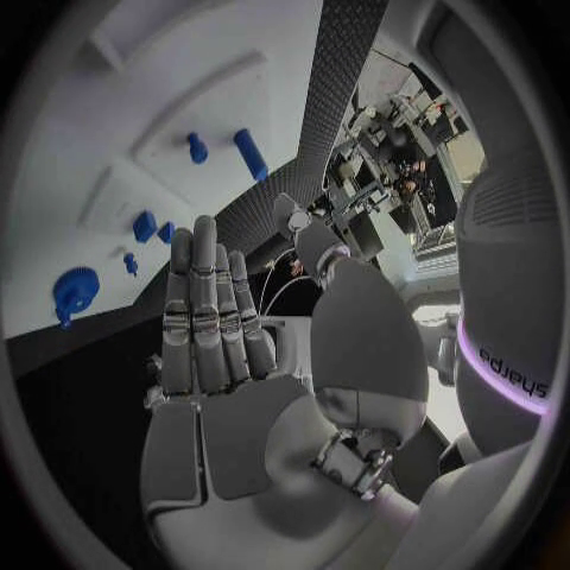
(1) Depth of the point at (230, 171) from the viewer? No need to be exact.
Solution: ~17 cm
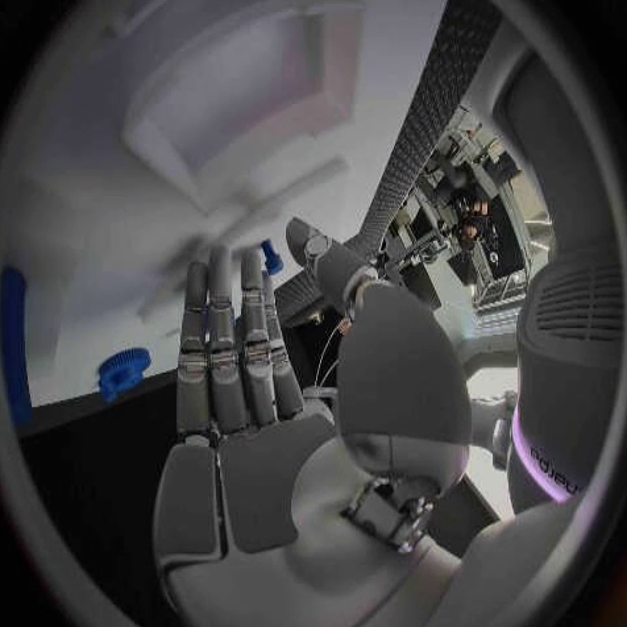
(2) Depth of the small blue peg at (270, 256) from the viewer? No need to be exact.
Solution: ~12 cm
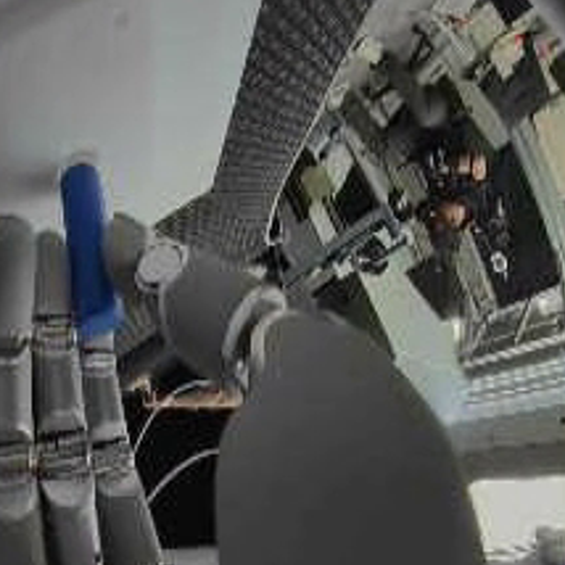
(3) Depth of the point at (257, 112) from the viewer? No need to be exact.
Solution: ~21 cm
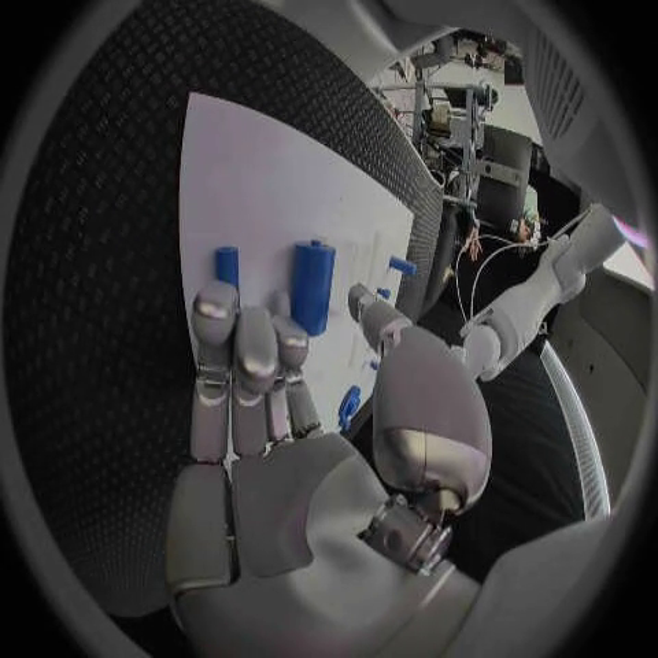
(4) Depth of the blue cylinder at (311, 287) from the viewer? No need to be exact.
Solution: ~14 cm
